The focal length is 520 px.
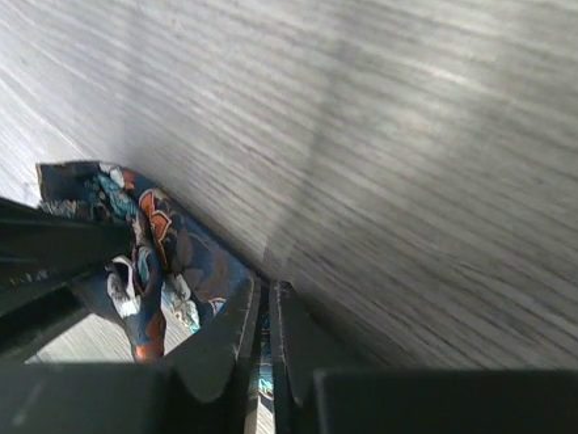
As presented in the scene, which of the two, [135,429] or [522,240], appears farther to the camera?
[522,240]

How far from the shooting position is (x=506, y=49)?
0.093 metres

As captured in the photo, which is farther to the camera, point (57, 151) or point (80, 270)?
point (57, 151)

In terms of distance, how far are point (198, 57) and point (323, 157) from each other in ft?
0.178

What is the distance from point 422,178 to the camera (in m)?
0.112

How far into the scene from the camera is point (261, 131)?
0.144m

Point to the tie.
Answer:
(160, 249)

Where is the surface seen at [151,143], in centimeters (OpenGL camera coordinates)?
(-5.1, 2.7, -18.7)

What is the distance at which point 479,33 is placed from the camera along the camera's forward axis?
9.5 cm

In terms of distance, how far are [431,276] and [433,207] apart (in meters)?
0.016

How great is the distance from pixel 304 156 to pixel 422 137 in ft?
0.115

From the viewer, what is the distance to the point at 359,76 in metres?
0.116

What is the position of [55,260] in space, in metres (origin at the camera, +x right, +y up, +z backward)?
(-0.077, -0.014, -0.167)

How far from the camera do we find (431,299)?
0.389 feet

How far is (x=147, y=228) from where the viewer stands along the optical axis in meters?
0.182

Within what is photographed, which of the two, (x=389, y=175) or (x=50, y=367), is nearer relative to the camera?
(x=50, y=367)

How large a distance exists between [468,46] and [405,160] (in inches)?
1.05

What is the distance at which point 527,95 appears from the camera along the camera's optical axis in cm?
9.2
